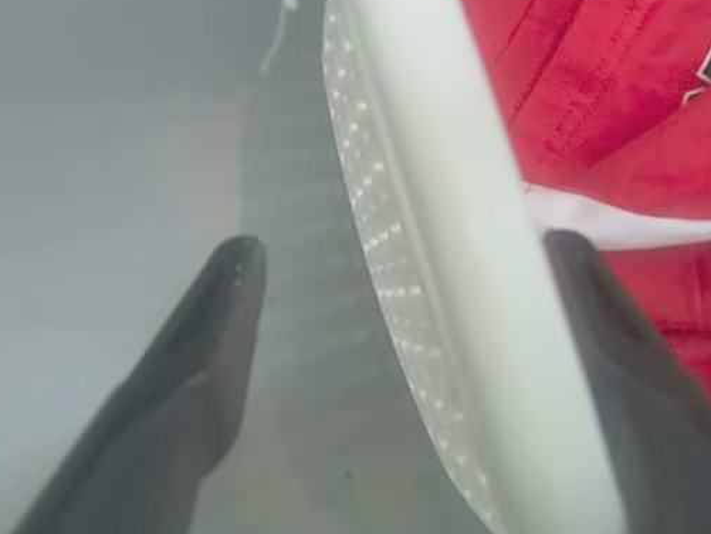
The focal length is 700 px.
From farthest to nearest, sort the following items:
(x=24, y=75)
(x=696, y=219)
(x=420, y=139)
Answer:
1. (x=24, y=75)
2. (x=696, y=219)
3. (x=420, y=139)

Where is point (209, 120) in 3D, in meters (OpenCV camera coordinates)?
(-0.047, -0.047, 0.227)

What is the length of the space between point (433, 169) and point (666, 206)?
130 millimetres

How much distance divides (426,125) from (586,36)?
0.14 metres

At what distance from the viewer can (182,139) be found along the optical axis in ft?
0.74

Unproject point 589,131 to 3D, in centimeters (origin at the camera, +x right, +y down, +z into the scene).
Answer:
(6.6, -3.8, 18.8)

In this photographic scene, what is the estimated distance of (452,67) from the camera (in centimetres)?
6.6

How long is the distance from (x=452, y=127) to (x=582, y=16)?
0.14 meters

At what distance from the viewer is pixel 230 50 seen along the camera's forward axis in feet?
0.75

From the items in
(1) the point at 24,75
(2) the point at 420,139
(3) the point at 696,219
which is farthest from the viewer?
(1) the point at 24,75

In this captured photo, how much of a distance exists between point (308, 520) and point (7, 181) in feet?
0.45

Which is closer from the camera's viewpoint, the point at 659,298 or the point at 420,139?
the point at 420,139

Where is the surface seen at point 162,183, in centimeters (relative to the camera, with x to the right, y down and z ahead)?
(-6.0, -2.6, 22.4)

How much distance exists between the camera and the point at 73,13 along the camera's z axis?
222 millimetres

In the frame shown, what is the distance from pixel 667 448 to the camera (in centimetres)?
6.7

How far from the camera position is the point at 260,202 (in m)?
0.23

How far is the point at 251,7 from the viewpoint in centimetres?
23.1

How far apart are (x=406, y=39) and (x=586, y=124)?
13.6 centimetres

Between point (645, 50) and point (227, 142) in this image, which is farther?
point (227, 142)

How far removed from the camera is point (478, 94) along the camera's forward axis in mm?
66

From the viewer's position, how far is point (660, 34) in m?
0.18

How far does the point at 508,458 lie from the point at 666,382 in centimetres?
2.0

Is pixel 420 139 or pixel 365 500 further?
pixel 365 500
